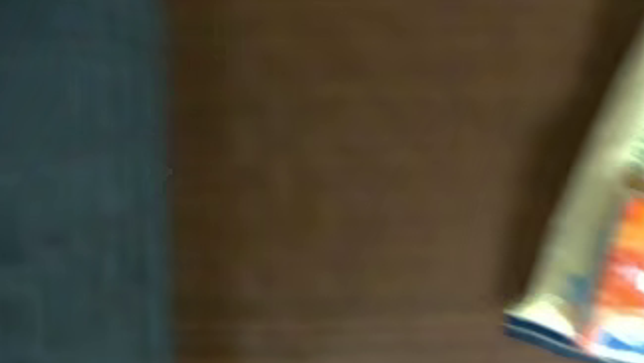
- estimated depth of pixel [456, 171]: 0.325 meters
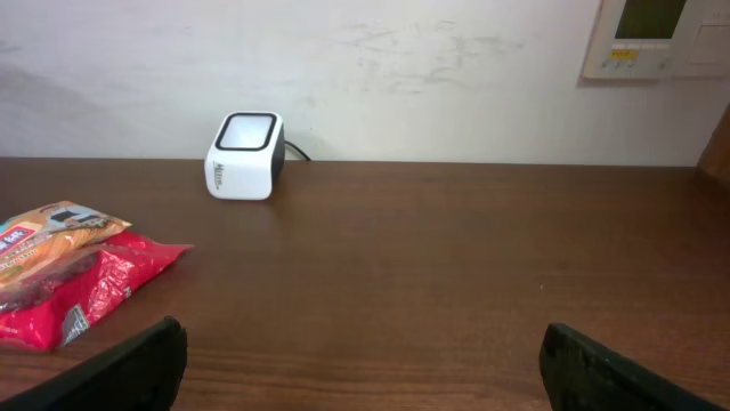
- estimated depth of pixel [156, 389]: 0.083 meters
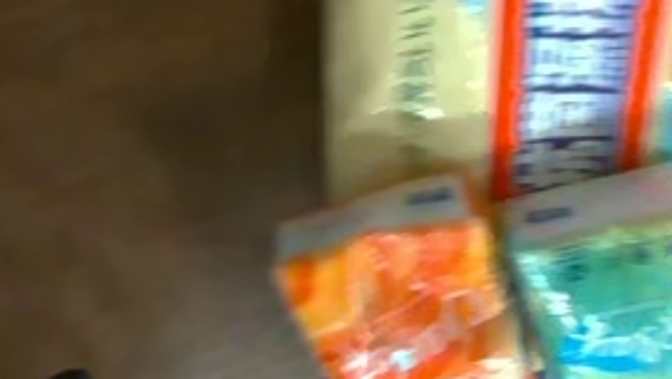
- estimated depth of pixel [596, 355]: 0.204 meters
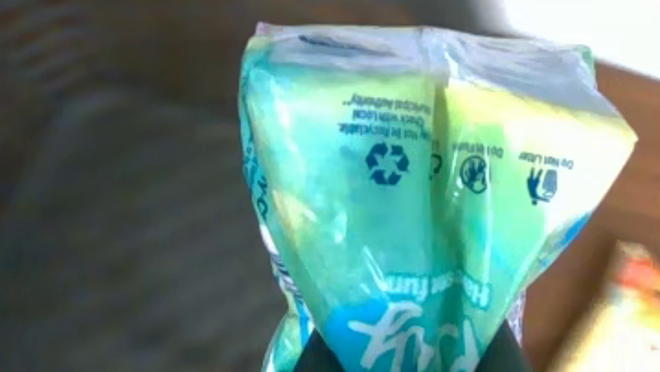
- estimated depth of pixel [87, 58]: 0.486 meters
